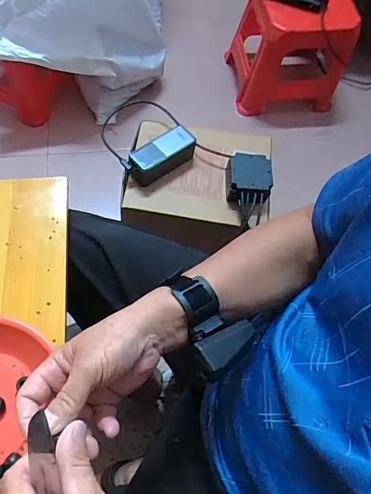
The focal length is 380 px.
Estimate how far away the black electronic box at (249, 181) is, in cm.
74.0
